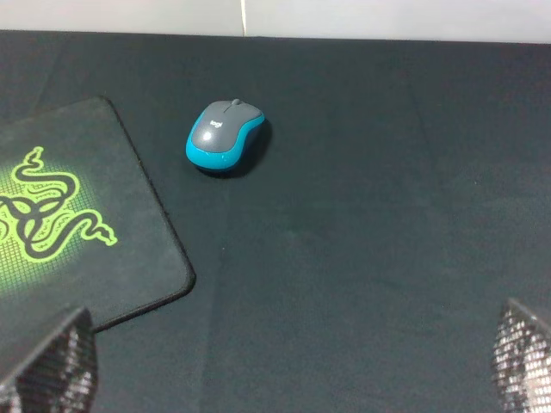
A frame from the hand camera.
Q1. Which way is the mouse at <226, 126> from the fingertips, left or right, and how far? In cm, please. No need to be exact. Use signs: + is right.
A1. -5

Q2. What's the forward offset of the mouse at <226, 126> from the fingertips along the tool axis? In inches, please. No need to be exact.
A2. 15

